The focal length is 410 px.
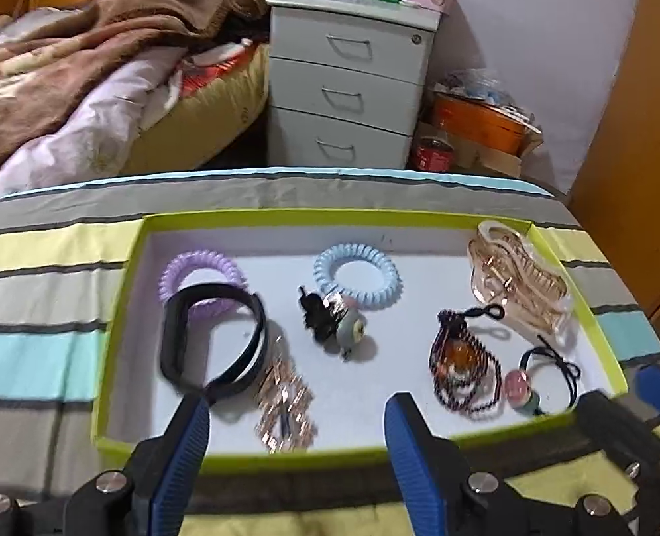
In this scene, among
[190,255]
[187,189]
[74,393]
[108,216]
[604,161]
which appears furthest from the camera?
[604,161]

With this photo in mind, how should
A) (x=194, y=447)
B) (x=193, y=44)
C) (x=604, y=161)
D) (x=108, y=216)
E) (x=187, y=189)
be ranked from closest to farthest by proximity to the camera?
(x=194, y=447) → (x=108, y=216) → (x=187, y=189) → (x=193, y=44) → (x=604, y=161)

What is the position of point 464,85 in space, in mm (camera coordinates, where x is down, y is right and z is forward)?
(-593, 441, 1178)

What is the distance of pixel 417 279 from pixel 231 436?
15.7cm

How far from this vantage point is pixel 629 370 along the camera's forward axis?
9.36 inches

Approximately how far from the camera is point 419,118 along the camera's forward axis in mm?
1092

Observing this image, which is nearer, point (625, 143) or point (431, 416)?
point (431, 416)

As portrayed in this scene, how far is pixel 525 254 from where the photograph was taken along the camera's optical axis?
0.842ft

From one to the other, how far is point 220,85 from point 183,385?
0.847 metres

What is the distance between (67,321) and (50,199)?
0.500 feet

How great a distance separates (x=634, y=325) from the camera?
27.2 centimetres

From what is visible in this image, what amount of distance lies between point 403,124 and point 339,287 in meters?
0.832

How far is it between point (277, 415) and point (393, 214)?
151 millimetres

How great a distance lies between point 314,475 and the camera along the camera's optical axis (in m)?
0.169

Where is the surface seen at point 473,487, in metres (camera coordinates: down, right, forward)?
(0.046, 0.031, 0.074)

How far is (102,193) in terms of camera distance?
0.300m

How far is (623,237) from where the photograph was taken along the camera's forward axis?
0.846 metres

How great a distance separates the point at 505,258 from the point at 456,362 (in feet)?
0.264

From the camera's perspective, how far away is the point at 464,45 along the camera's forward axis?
45.73 inches

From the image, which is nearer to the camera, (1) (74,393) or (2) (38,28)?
(1) (74,393)

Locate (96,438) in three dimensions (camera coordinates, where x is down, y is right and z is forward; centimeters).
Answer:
(6.7, -9.3, 13.3)

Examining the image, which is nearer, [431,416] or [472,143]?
[431,416]

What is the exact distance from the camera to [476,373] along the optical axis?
8.20 inches
